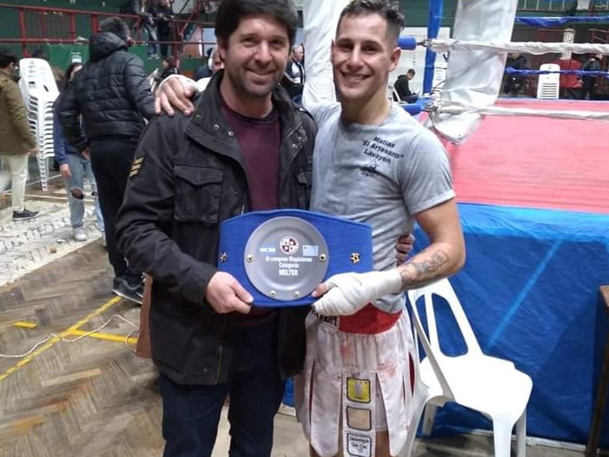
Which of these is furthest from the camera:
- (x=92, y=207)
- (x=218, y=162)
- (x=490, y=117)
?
(x=92, y=207)

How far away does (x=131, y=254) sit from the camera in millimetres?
1221

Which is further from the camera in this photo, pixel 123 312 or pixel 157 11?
pixel 157 11

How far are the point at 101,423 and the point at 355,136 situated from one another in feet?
5.20

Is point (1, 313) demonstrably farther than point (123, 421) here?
Yes

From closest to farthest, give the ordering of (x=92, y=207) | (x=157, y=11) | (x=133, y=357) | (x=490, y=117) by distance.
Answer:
(x=133, y=357) → (x=490, y=117) → (x=92, y=207) → (x=157, y=11)

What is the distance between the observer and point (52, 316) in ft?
10.1

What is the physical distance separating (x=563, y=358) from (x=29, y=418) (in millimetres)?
2002

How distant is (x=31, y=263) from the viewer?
3.82 m

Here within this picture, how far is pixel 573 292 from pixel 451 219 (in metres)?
0.93

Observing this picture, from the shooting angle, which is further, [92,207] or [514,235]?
[92,207]

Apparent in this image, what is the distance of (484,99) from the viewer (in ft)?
7.72

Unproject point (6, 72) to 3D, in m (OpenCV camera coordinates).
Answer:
(-2.40, -1.26, 4.57)

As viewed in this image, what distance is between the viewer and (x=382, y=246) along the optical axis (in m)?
1.31

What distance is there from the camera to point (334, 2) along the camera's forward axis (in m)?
2.73

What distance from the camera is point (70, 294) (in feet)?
11.1

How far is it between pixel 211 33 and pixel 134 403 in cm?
1327

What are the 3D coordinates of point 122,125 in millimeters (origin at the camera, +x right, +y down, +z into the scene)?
(-954, -538, 2988)

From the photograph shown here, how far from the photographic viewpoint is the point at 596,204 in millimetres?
2074

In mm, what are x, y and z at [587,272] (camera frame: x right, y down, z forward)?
(925, 144, 1910)

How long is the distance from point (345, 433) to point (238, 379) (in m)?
0.30

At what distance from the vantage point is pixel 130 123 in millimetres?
3011

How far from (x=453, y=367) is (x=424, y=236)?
45 cm
